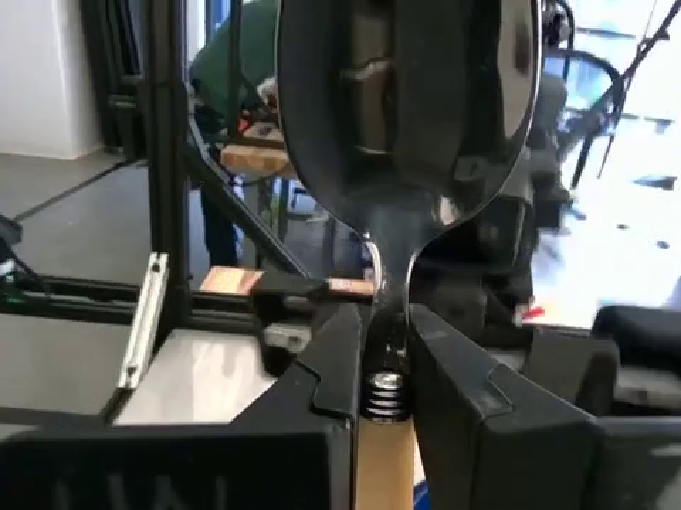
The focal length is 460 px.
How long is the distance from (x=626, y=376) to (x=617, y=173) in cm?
467.8

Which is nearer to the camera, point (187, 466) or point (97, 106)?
point (187, 466)

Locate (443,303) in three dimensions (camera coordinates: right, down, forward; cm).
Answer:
(4.3, 2.1, 19.5)

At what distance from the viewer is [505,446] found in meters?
0.053

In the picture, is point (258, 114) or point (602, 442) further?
point (258, 114)

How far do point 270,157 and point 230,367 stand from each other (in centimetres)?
107.5

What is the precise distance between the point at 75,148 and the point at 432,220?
4.055 meters

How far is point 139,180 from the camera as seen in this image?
138.69 inches

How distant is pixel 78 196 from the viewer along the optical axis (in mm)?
3119

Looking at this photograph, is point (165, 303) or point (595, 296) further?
point (595, 296)

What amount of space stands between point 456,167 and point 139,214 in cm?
312.7

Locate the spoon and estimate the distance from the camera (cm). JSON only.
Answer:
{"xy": [402, 114], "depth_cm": 9.8}

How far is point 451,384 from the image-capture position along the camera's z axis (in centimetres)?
7.0

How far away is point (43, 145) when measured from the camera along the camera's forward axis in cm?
343.1

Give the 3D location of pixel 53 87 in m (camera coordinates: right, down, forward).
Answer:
(-2.029, -1.189, 3.273)

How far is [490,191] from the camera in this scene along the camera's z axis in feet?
0.336

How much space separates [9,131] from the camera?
3.375 metres

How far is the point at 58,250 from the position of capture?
7.849 ft
